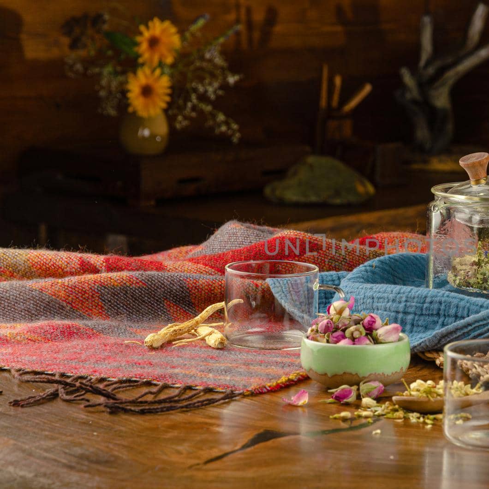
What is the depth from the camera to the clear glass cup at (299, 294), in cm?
163.8
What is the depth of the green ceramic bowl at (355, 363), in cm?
151.6
